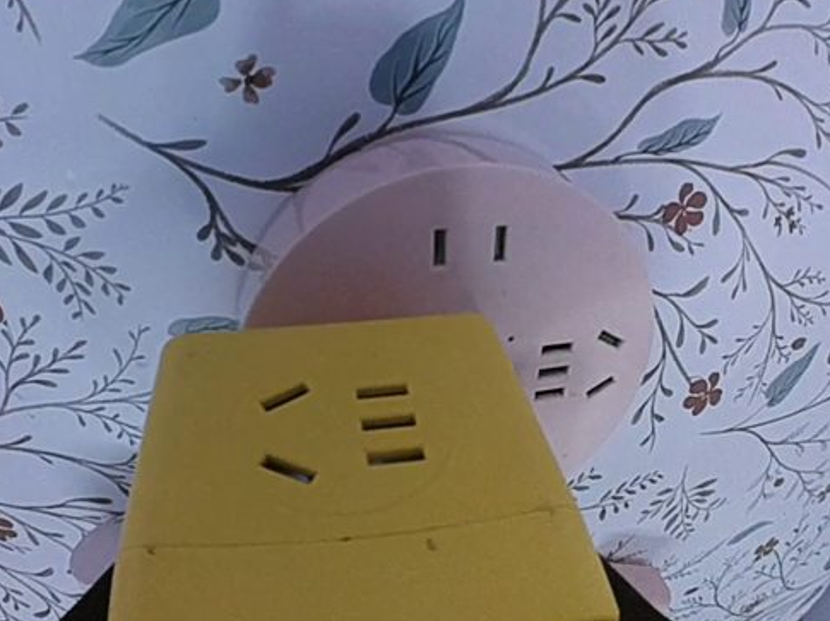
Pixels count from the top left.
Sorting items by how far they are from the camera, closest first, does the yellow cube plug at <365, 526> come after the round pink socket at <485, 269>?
No.
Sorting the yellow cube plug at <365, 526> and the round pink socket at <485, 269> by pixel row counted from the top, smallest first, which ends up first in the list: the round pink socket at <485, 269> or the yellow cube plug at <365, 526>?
The round pink socket.
